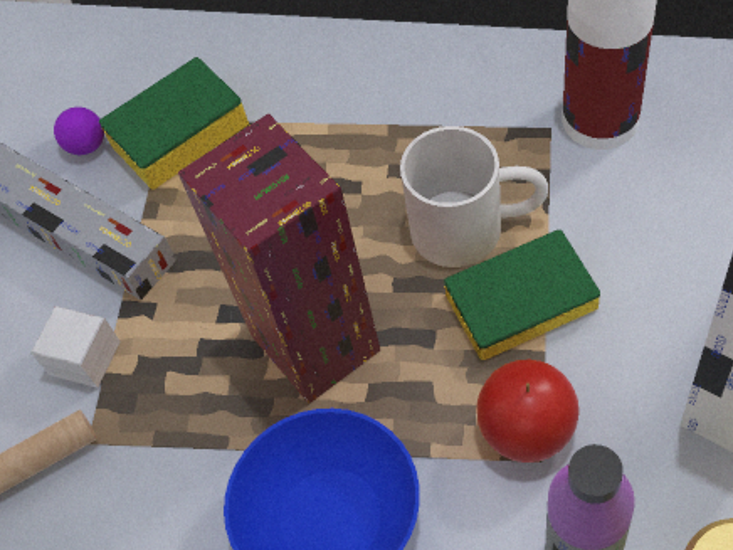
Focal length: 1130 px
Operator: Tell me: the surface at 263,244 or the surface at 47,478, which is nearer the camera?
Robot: surface at 263,244
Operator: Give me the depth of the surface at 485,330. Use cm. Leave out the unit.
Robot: 81.4
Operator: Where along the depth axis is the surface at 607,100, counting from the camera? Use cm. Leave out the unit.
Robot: 86.0
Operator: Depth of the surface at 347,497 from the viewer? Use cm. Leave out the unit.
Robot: 78.5
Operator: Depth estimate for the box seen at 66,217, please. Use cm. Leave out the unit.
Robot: 89.6
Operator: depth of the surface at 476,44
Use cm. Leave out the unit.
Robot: 98.8
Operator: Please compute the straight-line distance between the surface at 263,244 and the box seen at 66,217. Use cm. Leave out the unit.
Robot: 30.0
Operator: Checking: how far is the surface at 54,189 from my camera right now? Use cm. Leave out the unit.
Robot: 91.1
